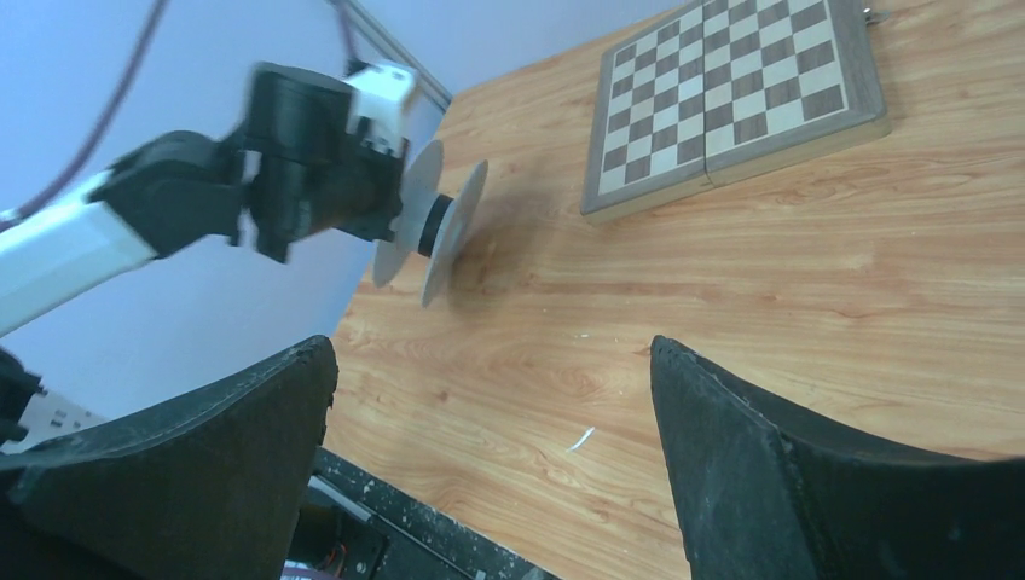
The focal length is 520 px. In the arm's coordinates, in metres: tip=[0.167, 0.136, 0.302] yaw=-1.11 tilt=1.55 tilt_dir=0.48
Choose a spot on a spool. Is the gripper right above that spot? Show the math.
Spool: at (432, 222)
Going straight down, the gripper lands at: (789, 539)
Gap right in the picture ~ -0.224 m
Gap up in the picture ~ 0.318 m
Picture right, in the arm's axes = (cos(yaw), sin(yaw)) = (cos(-1.11), sin(-1.11)) = (0.445, -0.896)
Picture up, in the arm's axes = (-sin(yaw), cos(yaw)) = (0.896, 0.445)
Move = gap right * picture right + gap up * picture up = -0.224 * (0.445, -0.896) + 0.318 * (0.896, 0.445) = (0.185, 0.342) m
New position = tip + move = (0.167, 0.136) + (0.185, 0.342) = (0.352, 0.478) m
Length of the move = sqrt(0.185**2 + 0.342**2) = 0.389 m
Lined up (within 0.02 m)? 0.389 >= 0.02, so no
